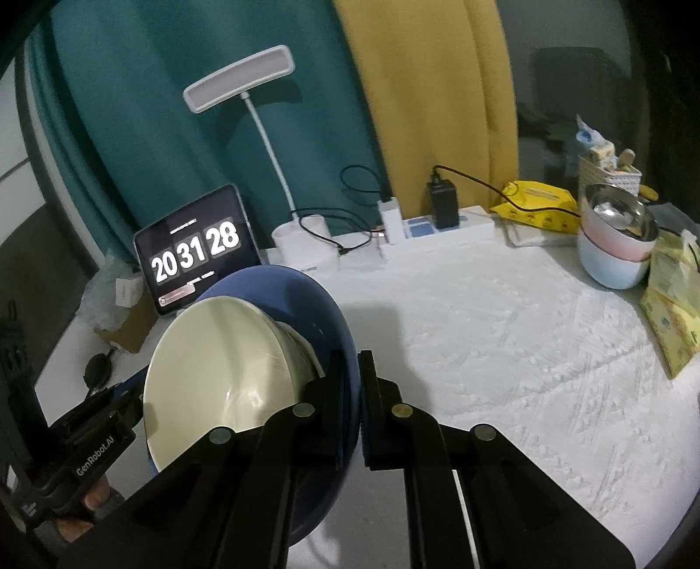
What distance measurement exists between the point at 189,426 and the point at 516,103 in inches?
31.24

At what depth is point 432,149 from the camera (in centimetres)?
34.8

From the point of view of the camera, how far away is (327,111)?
0.355 meters

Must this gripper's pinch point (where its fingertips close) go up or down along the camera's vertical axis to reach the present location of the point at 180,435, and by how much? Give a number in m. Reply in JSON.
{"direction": "down", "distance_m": 0.057}

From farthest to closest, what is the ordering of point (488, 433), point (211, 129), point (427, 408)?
point (211, 129), point (427, 408), point (488, 433)

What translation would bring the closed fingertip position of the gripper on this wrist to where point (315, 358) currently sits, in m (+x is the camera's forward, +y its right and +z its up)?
(0.005, -0.017, -0.001)

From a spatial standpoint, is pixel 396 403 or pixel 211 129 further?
pixel 211 129

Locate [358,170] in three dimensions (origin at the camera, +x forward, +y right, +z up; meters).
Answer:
(0.423, 0.020, 0.194)

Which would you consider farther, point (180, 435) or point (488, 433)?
point (180, 435)

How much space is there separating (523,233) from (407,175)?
0.654 feet

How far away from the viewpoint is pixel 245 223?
1.432 ft

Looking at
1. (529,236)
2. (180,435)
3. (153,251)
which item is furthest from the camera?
(153,251)

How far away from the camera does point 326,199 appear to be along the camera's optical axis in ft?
1.455

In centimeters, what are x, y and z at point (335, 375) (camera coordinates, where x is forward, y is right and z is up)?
(9.7, -0.4, -3.3)

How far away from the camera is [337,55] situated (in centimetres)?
29.7

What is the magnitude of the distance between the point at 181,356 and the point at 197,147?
1.411 ft

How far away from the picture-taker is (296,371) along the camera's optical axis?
103mm

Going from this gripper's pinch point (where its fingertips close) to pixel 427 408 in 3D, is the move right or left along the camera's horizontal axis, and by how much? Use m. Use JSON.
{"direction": "right", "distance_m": 0.073}

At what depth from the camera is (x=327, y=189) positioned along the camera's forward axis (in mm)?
433

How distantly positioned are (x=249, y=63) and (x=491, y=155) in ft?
1.221

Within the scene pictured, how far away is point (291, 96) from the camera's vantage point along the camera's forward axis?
326 millimetres

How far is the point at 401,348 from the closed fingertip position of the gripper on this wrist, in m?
0.168

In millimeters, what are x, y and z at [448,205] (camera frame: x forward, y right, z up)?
(359, 148, 116)

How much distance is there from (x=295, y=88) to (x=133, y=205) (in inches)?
17.03

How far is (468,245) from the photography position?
377mm

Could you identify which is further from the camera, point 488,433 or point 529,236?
point 529,236

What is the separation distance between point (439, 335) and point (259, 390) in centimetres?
20.0
